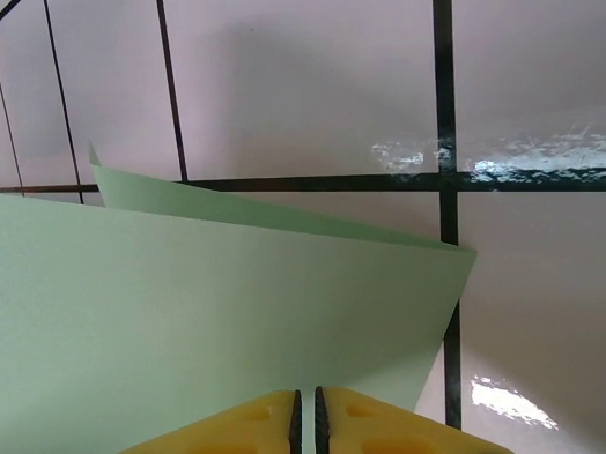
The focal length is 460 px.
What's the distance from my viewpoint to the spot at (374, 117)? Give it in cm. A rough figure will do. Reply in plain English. The spot at (374, 117) sits 11 centimeters from the camera.
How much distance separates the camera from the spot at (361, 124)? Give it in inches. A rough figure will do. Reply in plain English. The camera is separated from the spot at (361, 124) by 4 inches.
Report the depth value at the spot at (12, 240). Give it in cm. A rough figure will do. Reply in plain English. Along the camera's viewing axis, the spot at (12, 240) is 8 centimeters out.
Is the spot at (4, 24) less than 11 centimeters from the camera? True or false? False
